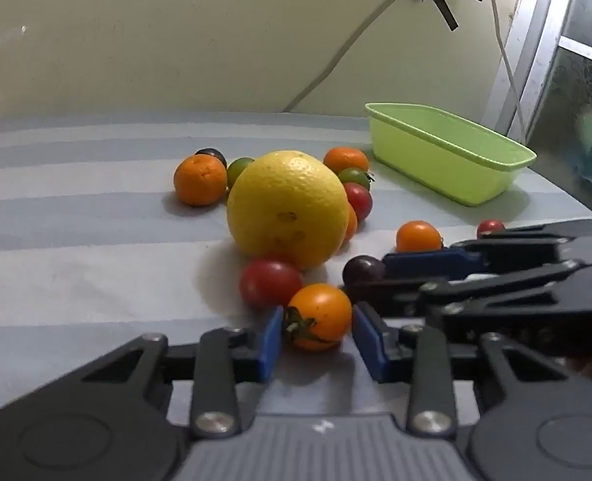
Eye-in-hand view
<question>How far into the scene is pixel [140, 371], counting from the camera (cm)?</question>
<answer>7.8 centimeters.</answer>
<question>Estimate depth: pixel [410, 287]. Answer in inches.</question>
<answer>6.4 inches.</answer>
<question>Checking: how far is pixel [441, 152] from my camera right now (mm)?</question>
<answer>311 millimeters.</answer>
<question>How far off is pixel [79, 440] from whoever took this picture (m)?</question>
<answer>0.051 meters.</answer>
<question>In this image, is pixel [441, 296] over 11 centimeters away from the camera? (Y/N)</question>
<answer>Y.</answer>
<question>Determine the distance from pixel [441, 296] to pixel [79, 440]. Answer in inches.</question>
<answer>5.3 inches.</answer>
